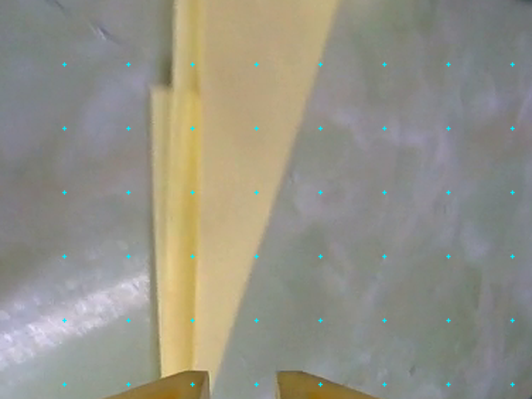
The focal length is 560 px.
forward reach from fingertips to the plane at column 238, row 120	6.4 cm.
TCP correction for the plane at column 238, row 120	Left by 0.1 cm and up by 1.9 cm.
